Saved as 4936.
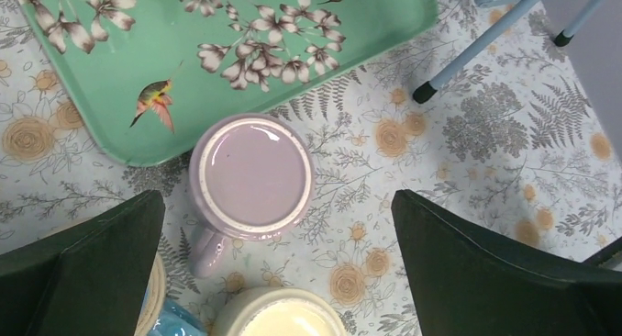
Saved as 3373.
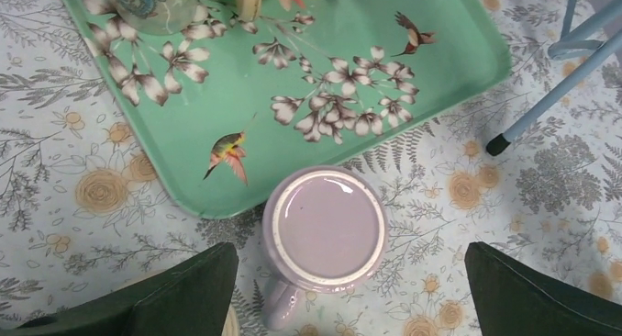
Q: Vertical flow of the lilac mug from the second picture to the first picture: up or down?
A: up
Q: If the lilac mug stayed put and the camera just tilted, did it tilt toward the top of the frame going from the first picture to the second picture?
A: yes
